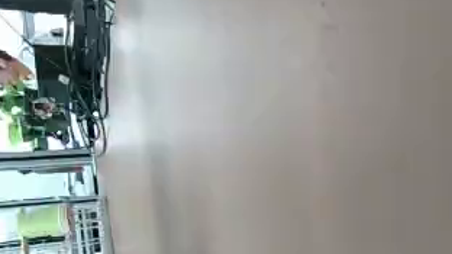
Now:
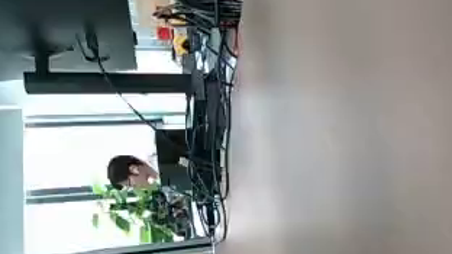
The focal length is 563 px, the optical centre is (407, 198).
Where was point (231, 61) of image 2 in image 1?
[109, 4]
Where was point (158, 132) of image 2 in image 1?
[37, 49]
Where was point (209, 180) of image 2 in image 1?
[88, 98]
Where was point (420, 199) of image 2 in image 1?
[214, 167]
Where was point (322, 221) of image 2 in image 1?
[172, 163]
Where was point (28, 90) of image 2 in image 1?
out of view
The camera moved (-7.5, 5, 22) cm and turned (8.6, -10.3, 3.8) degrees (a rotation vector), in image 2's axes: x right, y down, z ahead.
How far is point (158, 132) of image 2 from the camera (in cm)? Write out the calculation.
Match in image 1: (37, 49)
Lens distortion: too large to triangulate
Estimated depth ≈ 115.4 cm
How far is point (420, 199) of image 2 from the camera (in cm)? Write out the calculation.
Match in image 1: (214, 167)
Lens distortion: small
With the camera's turn undone = (214, 167) rotated by (-8.6, 10.3, -3.8) degrees = (322, 260)
Shift in x = 322 - 420 = -98 px
Pixels from centre = 322 - 407 = -85 px
Depth = (focal length * move right - pixels from centre * move ahead) / shift = (563 * (-7.5) - (-85) * 22) / (-98) = (-4222.5 - (-1870)) / (-98) = -2352.5 / (-98) = 24.0 cm
